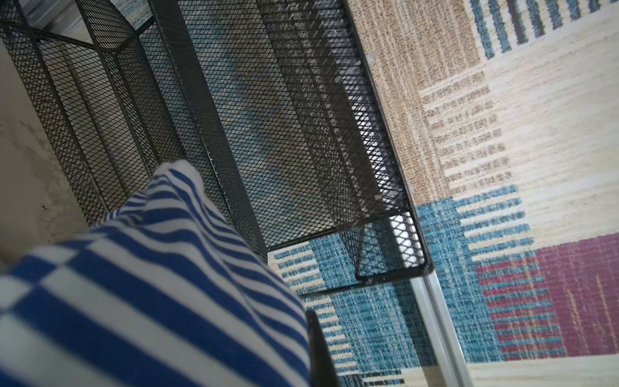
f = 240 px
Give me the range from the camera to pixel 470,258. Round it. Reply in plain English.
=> Measured from the camera, pixel 470,258 is 29 cm away.
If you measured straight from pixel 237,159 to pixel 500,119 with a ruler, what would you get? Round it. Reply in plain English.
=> The Euclidean distance from pixel 237,159 to pixel 500,119 measures 31 cm.
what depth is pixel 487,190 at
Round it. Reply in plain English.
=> The estimated depth of pixel 487,190 from the camera is 27 cm.
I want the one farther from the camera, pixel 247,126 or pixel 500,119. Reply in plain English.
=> Ranking pixel 247,126 and pixel 500,119 by depth, the farther comes out as pixel 247,126.
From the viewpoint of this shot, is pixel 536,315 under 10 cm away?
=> no
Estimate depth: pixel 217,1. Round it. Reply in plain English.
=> Pixel 217,1 sits 29 cm from the camera.
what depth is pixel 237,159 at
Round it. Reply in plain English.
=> Pixel 237,159 lies at roughly 33 cm from the camera.
